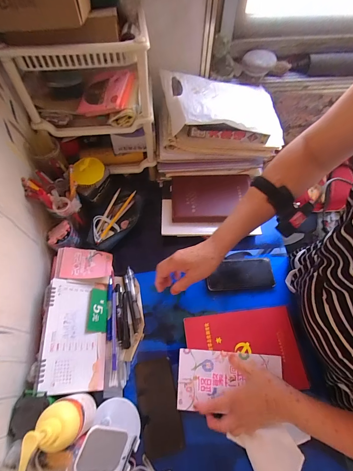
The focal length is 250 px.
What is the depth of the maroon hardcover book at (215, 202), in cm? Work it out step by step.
Edge pixels: (170, 187), (249, 185)
Physical span across the line of sight ≈ 20.8 cm
Span in the image = sqrt((249 - 170)^2 + (187 - 185)^2) = 79 px
Distance = focal length * physical span / span in the image = 250 * 20.8 / 79 = 65.8 cm
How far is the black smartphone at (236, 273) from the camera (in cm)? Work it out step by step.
Edge pixels: (206, 280), (274, 276)
Physical span across the line of sight ≈ 16.6 cm
Span in the image = sqrt((274 - 206)^2 + (280 - 276)^2) = 68 px
Distance = focal length * physical span / span in the image = 250 * 16.6 / 68 = 61.0 cm
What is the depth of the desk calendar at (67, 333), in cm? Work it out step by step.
Edge pixels: (75, 281), (65, 395)
Physical span across the line of sight ≈ 23.7 cm
Span in the image = sqrt((75 - 65)^2 + (395 - 281)^2) = 114 px
Distance = focal length * physical span / span in the image = 250 * 23.7 / 114 = 52.0 cm
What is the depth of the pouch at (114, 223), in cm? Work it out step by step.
Edge pixels: (139, 193), (90, 247)
Physical span across the line of sight ≈ 19.4 cm
Span in the image = sqrt((139 - 90)^2 + (247 - 193)^2) = 73 px
Distance = focal length * physical span / span in the image = 250 * 19.4 / 73 = 66.4 cm
